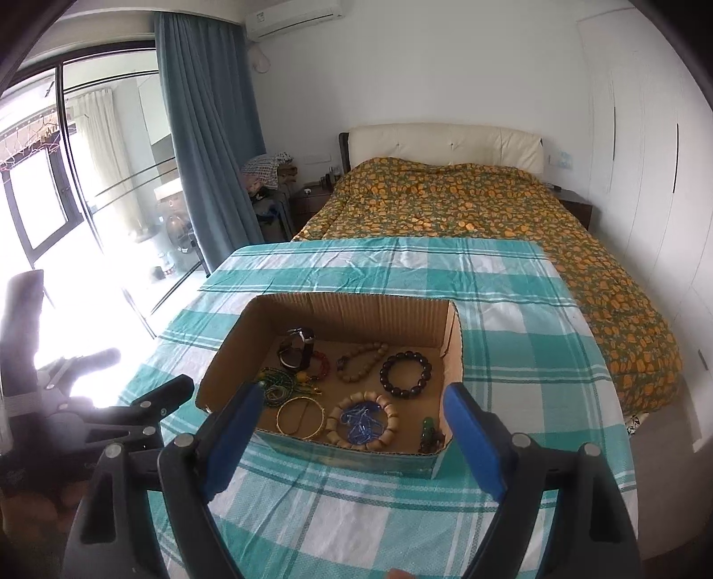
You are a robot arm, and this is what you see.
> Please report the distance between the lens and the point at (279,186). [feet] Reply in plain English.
Maybe 7.1 feet.
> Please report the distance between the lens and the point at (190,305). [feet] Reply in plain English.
Maybe 1.9 feet.
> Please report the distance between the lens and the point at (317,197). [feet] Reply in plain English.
Maybe 7.5 feet.
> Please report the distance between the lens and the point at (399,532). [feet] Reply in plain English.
Maybe 0.7 feet.
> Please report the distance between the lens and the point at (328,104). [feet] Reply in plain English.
Maybe 6.2 feet.
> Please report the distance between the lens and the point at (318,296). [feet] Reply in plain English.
Maybe 1.2 feet.
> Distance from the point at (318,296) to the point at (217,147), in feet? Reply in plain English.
About 5.8 feet.
